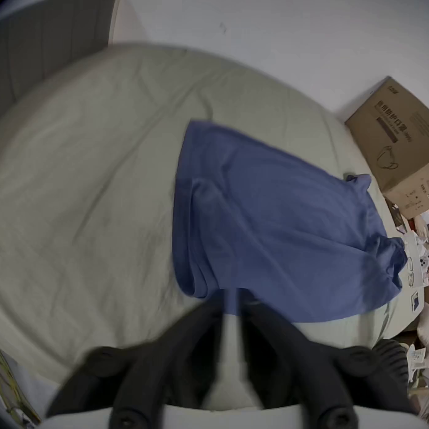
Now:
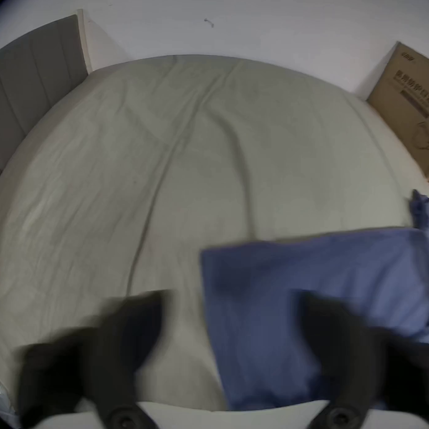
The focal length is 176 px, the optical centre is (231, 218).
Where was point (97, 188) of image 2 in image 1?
[108, 121]
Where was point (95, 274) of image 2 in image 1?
[93, 167]
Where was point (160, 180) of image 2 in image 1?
[153, 125]
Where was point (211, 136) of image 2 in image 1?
[195, 109]
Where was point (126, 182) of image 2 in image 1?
[130, 121]
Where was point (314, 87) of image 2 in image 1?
[295, 99]
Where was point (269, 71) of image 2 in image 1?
[260, 78]
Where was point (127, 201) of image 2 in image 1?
[128, 132]
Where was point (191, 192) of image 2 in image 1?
[171, 135]
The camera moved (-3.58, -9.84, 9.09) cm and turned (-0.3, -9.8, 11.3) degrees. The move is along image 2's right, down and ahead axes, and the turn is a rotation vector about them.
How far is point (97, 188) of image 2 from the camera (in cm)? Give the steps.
Same point in image 1: (108, 121)
Lens distortion: too large to triangulate
Estimated depth ≈ 19.1 cm
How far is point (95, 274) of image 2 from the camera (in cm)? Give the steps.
Same point in image 1: (93, 167)
Lens distortion: too large to triangulate
Estimated depth ≈ 14.5 cm
